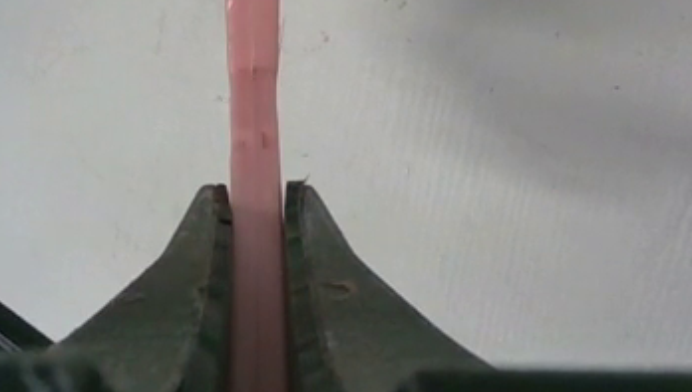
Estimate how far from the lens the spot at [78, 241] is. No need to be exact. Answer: About 0.50 m from the camera.
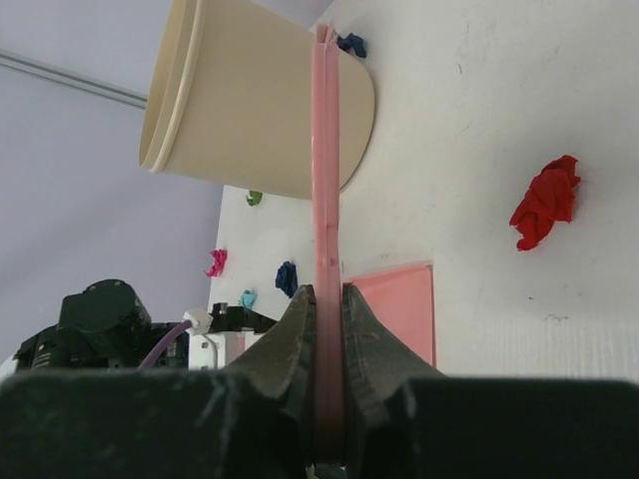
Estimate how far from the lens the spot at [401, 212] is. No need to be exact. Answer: About 0.47 m from the camera.
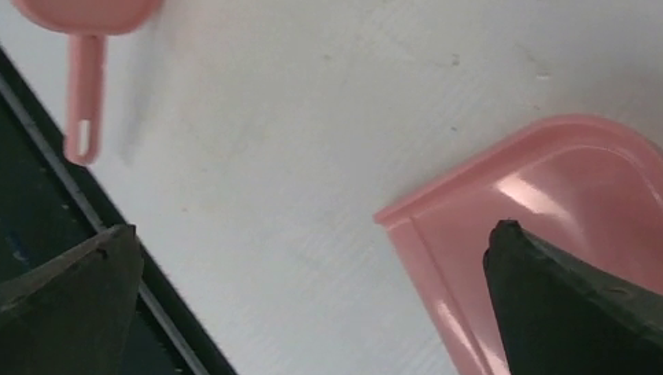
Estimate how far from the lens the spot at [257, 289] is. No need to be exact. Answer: About 0.34 m from the camera.
